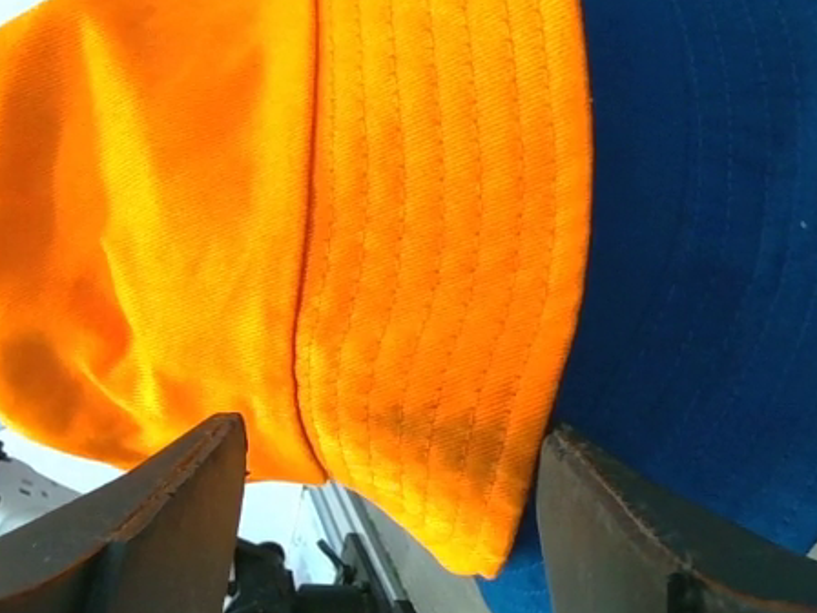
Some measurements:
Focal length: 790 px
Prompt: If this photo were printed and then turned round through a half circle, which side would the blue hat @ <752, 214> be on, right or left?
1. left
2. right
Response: 1.

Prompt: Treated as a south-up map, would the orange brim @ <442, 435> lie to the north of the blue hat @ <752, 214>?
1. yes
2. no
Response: 1.

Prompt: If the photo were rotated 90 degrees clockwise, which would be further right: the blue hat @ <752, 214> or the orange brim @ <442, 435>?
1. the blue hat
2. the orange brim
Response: 1.

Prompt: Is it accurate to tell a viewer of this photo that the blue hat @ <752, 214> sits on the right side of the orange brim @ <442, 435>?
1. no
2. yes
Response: 2.

